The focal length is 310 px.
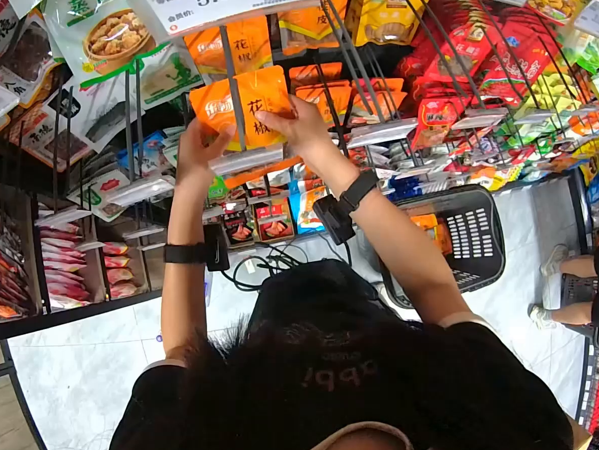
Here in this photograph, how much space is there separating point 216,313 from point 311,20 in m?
1.274

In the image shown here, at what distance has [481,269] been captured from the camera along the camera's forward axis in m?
1.099

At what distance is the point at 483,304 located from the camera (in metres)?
1.443

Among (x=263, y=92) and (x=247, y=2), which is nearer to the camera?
(x=247, y=2)

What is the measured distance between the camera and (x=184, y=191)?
36.8cm

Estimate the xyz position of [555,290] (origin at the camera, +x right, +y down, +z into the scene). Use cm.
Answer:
(161.8, 40.9, 142.2)

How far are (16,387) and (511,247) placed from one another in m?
3.191

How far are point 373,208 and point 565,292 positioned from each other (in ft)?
6.265

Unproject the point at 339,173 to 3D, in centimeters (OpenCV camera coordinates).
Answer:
(5.1, -6.6, 39.2)

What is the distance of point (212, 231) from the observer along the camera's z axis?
41.4 cm

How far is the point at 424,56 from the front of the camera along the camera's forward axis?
0.534 m

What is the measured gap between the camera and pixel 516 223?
1.466m

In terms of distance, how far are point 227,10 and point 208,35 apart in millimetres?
356

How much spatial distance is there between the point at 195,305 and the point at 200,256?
0.216 feet

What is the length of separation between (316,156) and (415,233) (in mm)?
159

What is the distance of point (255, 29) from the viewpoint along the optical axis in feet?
1.357

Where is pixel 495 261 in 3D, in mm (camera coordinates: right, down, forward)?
(773, 140, 1036)

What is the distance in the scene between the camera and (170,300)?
0.370 m

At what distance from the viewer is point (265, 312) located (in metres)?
0.536

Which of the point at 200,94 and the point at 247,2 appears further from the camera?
the point at 200,94
